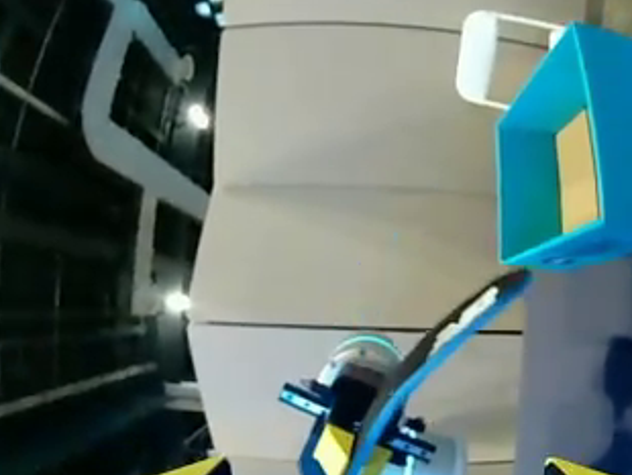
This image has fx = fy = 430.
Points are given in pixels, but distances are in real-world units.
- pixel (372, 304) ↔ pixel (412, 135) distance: 0.83 metres.
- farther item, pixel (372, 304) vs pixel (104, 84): Pixel (104, 84).
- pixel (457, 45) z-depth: 1.88 metres.
